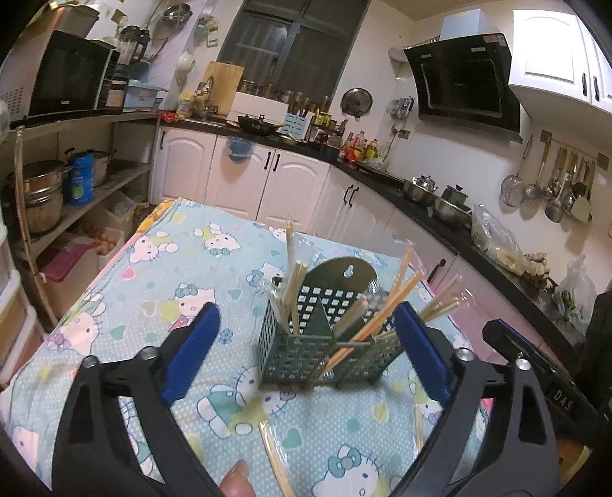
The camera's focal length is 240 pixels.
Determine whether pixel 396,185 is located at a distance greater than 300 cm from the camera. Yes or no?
no
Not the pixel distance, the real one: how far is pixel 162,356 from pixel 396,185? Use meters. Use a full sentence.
The Euclidean distance from pixel 162,356 to pixel 396,185 measures 1.34 m.
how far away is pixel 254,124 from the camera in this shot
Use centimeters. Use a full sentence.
The distance between the lens and pixel 254,124 is 140 cm.
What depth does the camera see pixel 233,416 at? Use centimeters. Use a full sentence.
The distance from the camera to pixel 233,416 is 20 cm.
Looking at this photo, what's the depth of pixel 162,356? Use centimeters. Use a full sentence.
Relative to the camera, pixel 162,356 sits at a depth of 7 cm.
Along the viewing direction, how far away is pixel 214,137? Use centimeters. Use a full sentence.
Pixel 214,137 sits 134 cm from the camera.
